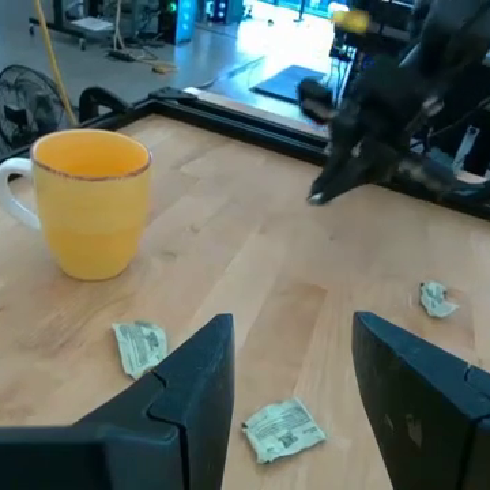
<question>Moving the cup which way, left or right, would make it more off-centre in the picture?</question>
<answer>Left.</answer>
<question>Would shoving the cup leftward bring it closer to the middle of the picture?</question>
<answer>No.</answer>
